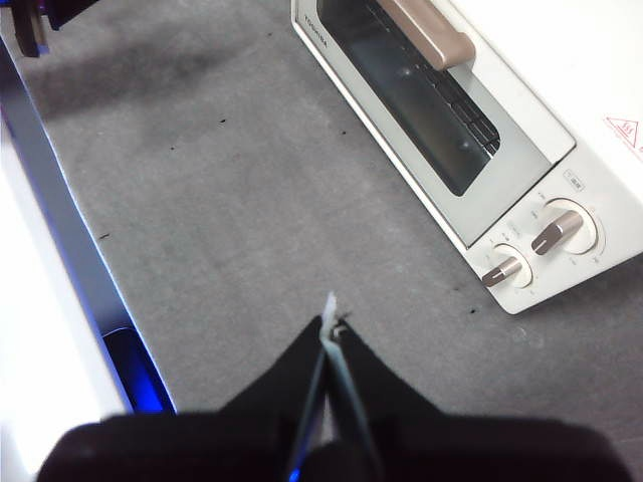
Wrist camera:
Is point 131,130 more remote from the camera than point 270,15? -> Nope.
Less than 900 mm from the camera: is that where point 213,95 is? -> Yep.
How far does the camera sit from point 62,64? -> Approx. 457 mm.
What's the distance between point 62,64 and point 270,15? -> Approx. 222 mm.
